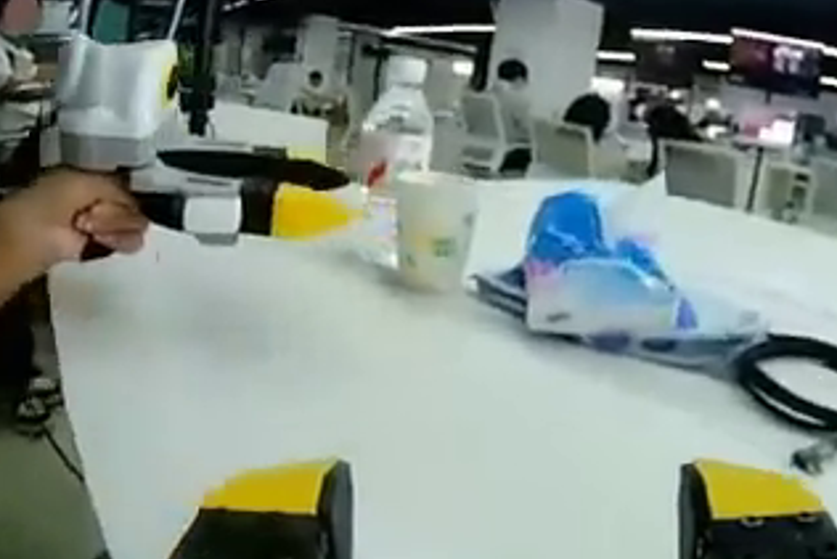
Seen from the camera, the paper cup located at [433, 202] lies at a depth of 42.3 centimetres.
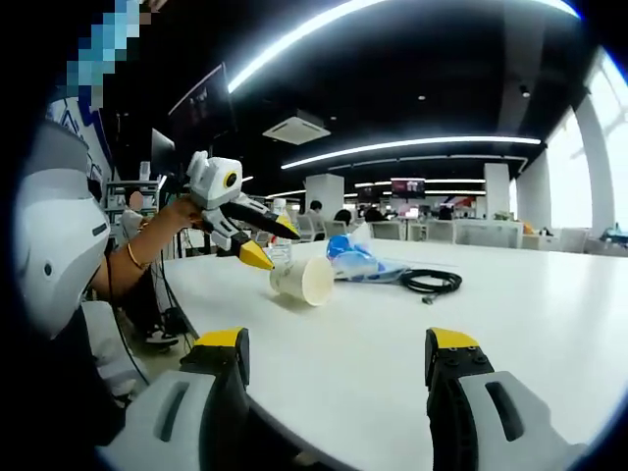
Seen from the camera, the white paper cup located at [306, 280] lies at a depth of 29.3 centimetres.
